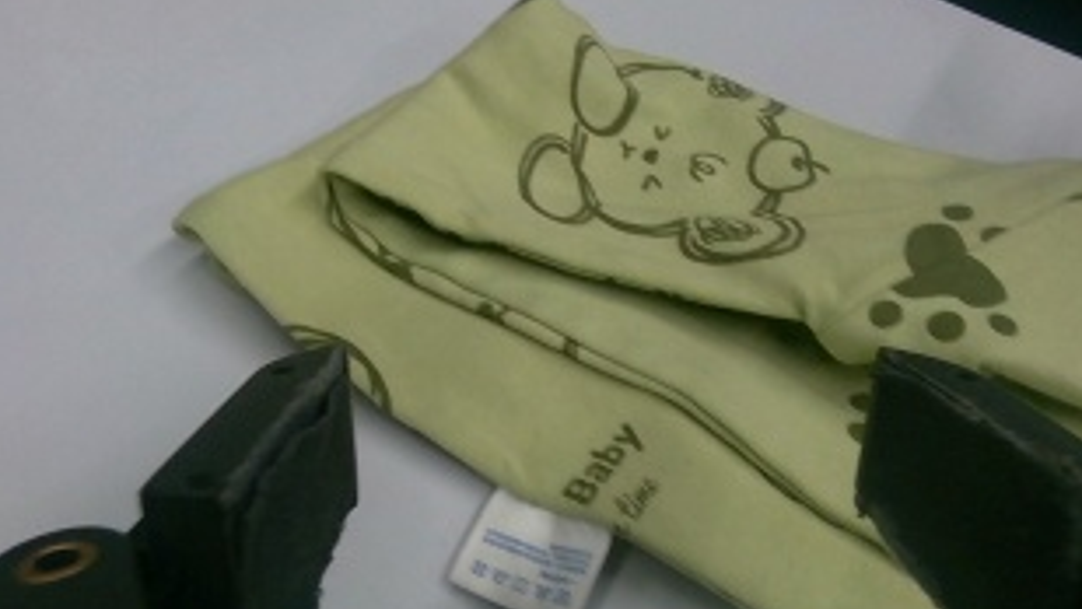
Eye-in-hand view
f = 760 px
3D dist the small white label at pixel (x=530, y=561) to the cloth at pixel (x=611, y=260) (cm) = 7.4
sensor-to-cloth at pixel (x=611, y=260) distance (cm) = 18.0
width across the small white label at pixel (x=530, y=561) (cm) = 2.5
depth to the small white label at pixel (x=530, y=561) (cm) = 14.2
